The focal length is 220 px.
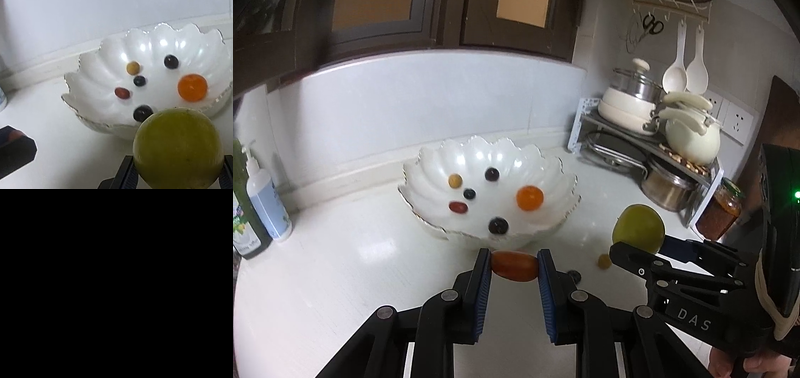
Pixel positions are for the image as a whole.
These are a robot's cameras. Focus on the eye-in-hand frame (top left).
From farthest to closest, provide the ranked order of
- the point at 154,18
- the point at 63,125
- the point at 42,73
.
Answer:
the point at 42,73
the point at 154,18
the point at 63,125

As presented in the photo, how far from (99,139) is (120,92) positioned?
0.088 metres

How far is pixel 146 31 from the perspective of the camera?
0.475m

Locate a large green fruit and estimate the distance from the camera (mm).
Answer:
[179, 152], 91 mm

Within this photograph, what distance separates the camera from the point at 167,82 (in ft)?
1.224

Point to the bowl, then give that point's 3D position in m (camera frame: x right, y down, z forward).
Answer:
(228, 56), at (0.171, -0.061, 0.300)

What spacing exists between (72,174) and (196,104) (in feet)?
0.681

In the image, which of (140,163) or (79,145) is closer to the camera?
(140,163)

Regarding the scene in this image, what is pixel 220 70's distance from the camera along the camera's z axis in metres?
0.308

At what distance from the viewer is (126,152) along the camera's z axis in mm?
290

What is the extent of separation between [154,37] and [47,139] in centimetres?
28.7

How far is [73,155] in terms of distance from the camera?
0.318 m

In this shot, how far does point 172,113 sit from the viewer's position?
0.103 meters

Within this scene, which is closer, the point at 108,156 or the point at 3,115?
the point at 108,156

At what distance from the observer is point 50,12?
0.456 m

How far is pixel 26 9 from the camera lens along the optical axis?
452 mm

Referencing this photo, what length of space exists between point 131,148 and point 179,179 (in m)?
0.206

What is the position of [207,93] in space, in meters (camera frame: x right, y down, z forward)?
(0.133, -0.003, 0.301)

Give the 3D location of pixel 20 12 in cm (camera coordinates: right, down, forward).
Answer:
(-23.8, -18.9, 45.5)
